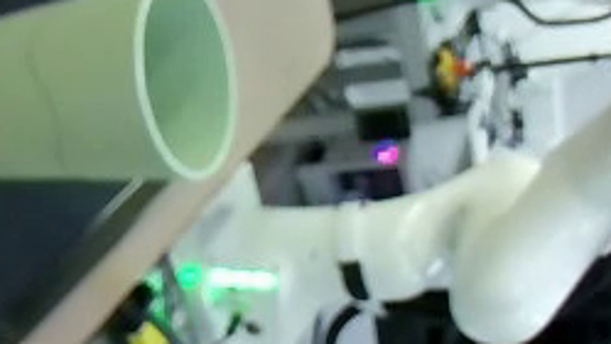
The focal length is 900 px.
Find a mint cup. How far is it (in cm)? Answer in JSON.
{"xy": [101, 84], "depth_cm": 33.1}
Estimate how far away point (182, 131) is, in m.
0.40
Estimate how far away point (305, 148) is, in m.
3.16
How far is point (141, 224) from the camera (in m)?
0.63
